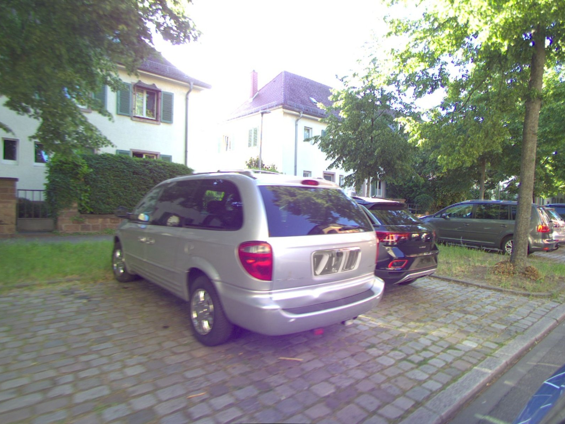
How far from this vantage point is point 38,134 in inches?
259

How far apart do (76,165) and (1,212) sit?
2.22 metres

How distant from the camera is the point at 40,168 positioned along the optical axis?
504 inches

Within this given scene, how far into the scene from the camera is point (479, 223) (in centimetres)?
1129

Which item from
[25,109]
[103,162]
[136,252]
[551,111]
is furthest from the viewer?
[551,111]

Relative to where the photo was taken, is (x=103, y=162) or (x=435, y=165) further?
(x=435, y=165)

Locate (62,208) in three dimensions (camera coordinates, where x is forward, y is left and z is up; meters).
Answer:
(9.94, 6.34, 0.08)

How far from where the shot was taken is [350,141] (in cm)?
1233

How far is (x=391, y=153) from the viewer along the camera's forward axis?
12579 mm

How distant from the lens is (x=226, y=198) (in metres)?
3.44

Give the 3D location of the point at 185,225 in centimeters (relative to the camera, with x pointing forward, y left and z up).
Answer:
(390, 108, -15)

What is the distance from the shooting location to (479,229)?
11274 millimetres

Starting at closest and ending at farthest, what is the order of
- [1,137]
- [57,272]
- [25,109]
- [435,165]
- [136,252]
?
[136,252], [57,272], [25,109], [1,137], [435,165]

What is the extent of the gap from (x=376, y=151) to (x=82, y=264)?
29.8 ft

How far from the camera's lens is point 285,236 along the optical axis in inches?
119

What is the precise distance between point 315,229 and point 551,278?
20.8ft

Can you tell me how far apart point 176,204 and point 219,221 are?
111 centimetres

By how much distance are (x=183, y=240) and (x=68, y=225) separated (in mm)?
8069

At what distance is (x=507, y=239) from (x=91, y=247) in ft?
37.5

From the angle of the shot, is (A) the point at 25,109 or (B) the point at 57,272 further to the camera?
(A) the point at 25,109

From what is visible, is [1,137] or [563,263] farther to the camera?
[1,137]

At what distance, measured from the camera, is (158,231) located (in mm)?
4338

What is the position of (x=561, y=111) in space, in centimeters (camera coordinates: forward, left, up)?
(1533, -1197, 414)
